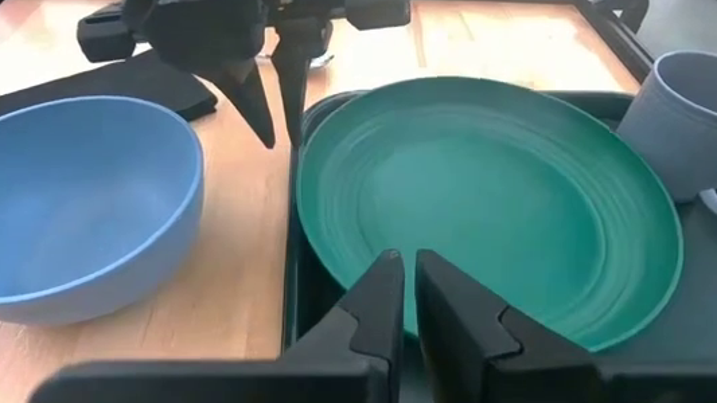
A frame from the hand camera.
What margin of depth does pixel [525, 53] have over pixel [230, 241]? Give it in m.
0.187 meters
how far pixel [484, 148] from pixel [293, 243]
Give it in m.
0.189 meters
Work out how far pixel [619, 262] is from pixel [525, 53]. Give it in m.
0.296 meters
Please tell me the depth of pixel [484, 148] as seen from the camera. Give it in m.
0.370 meters
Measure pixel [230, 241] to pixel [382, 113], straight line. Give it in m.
0.157 meters
